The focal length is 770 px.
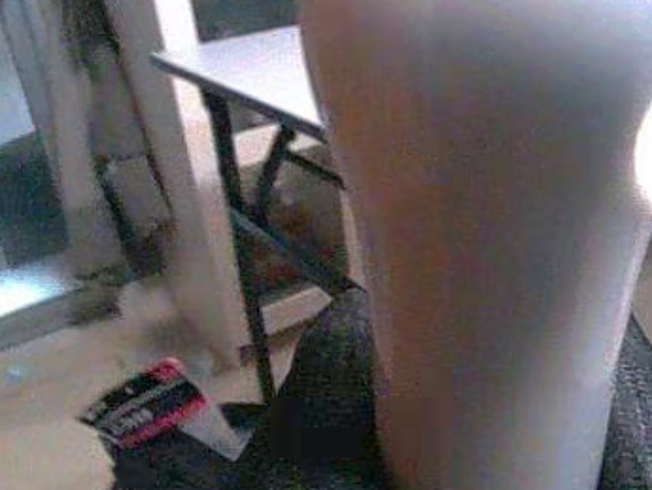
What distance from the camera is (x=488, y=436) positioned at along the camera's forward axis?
0.182ft

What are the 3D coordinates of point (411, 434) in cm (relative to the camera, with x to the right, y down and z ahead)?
(0.7, 1.5, 5.9)

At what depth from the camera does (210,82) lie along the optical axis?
0.858m

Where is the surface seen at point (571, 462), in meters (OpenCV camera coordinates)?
(0.019, 0.017, 0.057)

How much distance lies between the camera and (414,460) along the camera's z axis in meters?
0.060

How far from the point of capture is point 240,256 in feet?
3.541

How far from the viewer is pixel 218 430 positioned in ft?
2.905

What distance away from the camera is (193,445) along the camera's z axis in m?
0.879

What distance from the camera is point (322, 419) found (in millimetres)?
66

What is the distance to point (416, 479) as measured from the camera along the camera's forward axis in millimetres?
61

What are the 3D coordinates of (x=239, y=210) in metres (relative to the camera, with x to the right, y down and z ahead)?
(-0.113, -0.042, 1.029)

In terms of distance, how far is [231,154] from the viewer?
1.009 meters
